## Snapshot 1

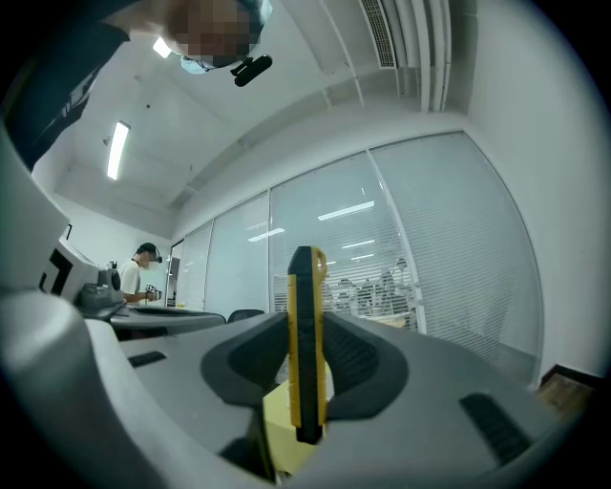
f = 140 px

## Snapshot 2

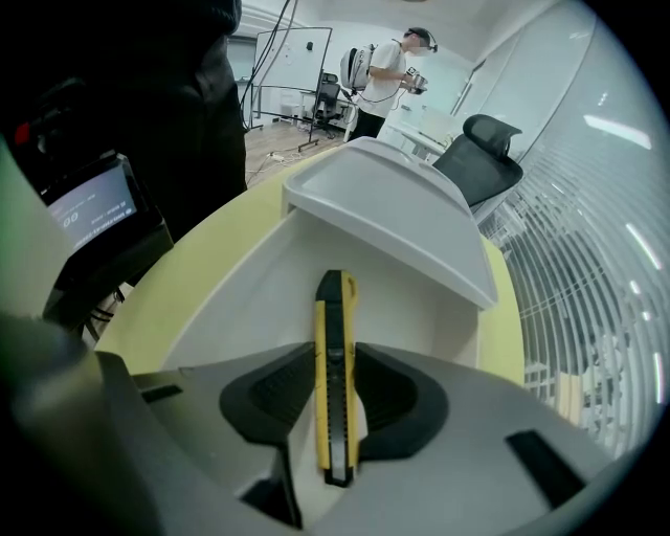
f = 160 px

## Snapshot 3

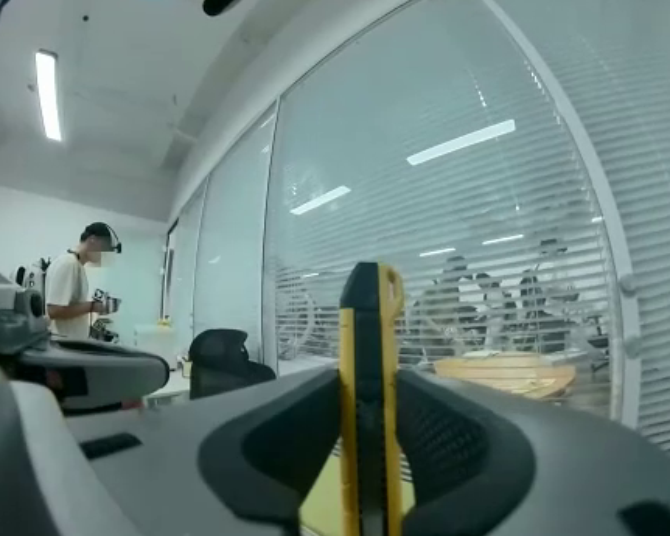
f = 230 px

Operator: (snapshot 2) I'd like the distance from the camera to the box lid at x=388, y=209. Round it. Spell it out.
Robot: twelve centimetres
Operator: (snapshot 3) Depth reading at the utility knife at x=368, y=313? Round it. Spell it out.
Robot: twelve centimetres
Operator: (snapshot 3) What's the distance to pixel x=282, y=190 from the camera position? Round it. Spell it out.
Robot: ninety-six centimetres
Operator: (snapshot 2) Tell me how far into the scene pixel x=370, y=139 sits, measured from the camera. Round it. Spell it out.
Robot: twenty-two centimetres
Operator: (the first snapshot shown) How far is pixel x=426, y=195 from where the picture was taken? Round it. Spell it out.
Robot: eighty centimetres
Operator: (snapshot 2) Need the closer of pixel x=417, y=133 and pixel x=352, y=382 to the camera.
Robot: pixel x=352, y=382
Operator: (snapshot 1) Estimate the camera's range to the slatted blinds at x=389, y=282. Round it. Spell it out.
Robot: seventy-nine centimetres
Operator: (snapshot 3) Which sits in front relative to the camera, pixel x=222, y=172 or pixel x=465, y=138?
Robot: pixel x=465, y=138
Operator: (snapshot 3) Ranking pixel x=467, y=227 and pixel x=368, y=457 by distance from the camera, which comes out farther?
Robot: pixel x=467, y=227
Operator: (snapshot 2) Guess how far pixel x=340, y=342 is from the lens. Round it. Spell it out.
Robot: ten centimetres
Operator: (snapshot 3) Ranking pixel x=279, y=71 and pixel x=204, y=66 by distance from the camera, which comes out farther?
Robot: pixel x=204, y=66
